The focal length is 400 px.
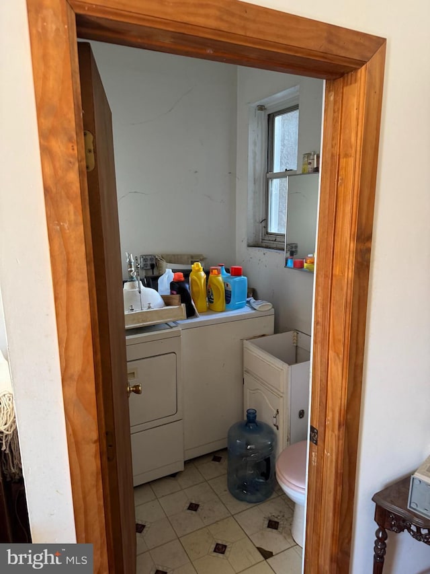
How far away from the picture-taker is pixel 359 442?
1.23 metres

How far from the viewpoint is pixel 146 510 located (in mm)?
2037

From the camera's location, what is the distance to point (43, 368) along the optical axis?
0.79 meters

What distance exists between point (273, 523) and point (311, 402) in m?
1.07

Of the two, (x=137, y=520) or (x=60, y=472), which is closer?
(x=60, y=472)

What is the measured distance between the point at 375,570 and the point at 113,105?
8.15 ft

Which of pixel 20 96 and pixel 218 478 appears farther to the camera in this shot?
pixel 218 478

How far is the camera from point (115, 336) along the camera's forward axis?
3.94ft

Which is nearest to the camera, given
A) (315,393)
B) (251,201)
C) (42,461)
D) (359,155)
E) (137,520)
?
(42,461)

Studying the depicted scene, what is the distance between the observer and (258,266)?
2643 mm

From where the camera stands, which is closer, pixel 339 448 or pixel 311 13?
pixel 311 13

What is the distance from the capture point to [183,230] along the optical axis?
2.63 m

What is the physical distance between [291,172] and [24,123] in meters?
1.90

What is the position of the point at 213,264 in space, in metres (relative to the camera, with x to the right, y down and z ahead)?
(-0.01, -0.16, 2.78)

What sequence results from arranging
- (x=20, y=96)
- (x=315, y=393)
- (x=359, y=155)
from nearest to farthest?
(x=20, y=96)
(x=359, y=155)
(x=315, y=393)

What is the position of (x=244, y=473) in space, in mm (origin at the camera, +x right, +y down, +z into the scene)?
(163, 1017, 2174)

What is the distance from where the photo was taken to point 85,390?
2.69 feet

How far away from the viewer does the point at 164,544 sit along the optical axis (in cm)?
184

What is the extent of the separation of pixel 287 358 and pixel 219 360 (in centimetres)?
43

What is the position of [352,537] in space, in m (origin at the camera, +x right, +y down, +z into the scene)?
(0.45, 0.82, 1.30)

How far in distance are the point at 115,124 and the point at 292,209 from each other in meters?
1.15

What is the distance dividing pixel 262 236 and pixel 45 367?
2.10 metres

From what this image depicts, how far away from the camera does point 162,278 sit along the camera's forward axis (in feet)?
7.83
